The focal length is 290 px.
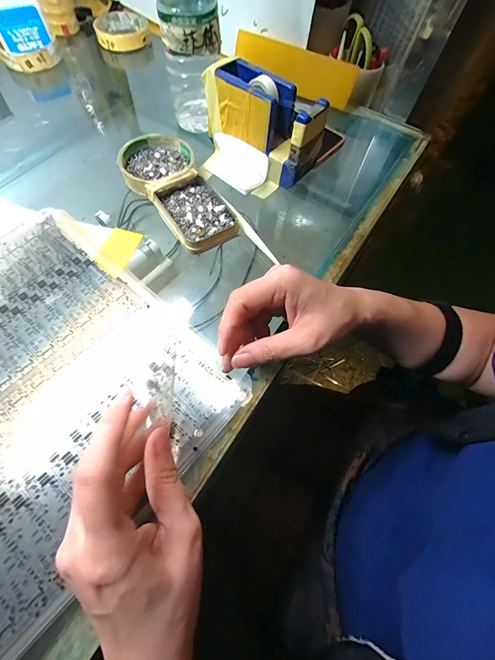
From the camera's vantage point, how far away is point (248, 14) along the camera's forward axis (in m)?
0.43

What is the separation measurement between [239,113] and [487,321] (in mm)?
355

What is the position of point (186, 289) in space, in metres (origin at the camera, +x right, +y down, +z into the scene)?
(-0.103, -0.067, 0.493)

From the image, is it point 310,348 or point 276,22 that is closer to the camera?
point 310,348

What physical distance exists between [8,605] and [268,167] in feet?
1.38

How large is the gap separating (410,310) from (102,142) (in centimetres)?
72.5

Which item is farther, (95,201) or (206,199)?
(95,201)

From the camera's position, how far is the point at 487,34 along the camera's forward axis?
0.55 m

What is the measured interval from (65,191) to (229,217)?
47.2 centimetres

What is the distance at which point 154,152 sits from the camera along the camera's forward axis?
35.5 centimetres

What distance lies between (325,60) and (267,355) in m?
0.45

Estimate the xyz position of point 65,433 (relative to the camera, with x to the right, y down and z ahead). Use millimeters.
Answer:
(-135, 77, 219)

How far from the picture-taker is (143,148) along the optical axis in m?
0.35

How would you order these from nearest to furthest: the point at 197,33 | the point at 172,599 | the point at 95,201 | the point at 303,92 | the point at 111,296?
the point at 172,599
the point at 111,296
the point at 197,33
the point at 303,92
the point at 95,201

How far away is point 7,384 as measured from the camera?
231 mm

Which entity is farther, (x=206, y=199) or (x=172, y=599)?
(x=206, y=199)

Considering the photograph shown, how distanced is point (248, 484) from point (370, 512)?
0.29m

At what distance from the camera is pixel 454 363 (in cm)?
30.5

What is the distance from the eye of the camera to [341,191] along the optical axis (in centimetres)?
67.1

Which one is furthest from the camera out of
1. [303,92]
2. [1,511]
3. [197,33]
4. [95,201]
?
[95,201]

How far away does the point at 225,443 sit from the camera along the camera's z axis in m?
0.23

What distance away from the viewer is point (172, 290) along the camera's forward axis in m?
0.49

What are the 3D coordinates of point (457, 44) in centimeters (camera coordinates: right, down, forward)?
(40.9, -55.8, 57.3)
